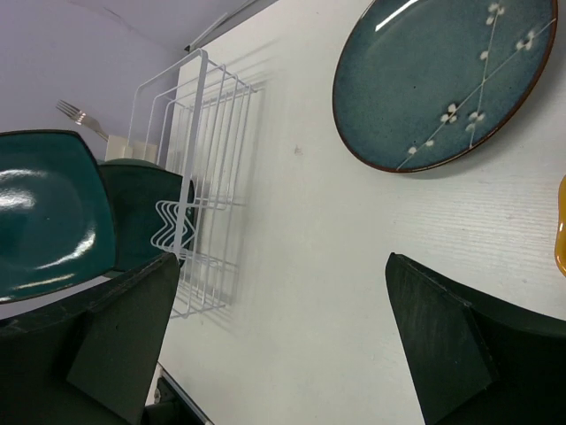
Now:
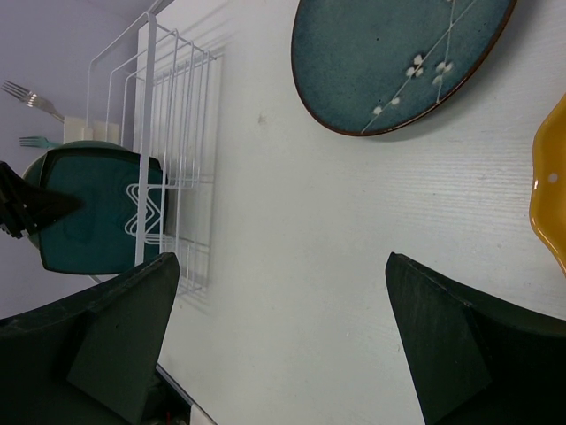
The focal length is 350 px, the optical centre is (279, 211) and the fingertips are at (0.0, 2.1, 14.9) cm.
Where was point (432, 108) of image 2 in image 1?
[465, 152]
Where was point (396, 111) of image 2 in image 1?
[430, 152]
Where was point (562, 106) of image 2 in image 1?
out of view
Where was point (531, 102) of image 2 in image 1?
[557, 152]
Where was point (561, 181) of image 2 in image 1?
out of view
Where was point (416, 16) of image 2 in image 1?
[451, 70]
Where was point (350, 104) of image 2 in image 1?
[386, 142]
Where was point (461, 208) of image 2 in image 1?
[488, 244]
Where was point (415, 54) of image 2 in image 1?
[450, 103]
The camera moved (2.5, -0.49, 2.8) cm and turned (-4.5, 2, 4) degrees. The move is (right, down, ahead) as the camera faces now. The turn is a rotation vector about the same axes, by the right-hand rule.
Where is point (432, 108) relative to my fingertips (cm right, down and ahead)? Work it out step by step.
Match in image 1: (465, 152)
Lens distortion: small, but the point shifts too little to triangulate reliably
Depth ~ 25.0 cm
Right of the camera ~ 11.1 cm
Down from the camera ~ -7.4 cm
Offset = (right, down, depth) - fingertips = (11.1, -7.4, 25.0) - (0.0, 2.1, 14.9) = (11.1, -9.5, 10.1) cm
Is that point where the fingertips would close? no
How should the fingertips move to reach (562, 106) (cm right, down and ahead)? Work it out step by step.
Match in image 1: out of view, so can't triangulate
Depth ~ 19.8 cm
Right of the camera ~ 16.3 cm
Down from the camera ~ -6.0 cm
Offset = (right, down, depth) - fingertips = (16.3, -6.0, 19.8) - (0.0, 2.1, 14.9) = (16.3, -8.1, 4.9) cm
Is that point where the fingertips would close? no
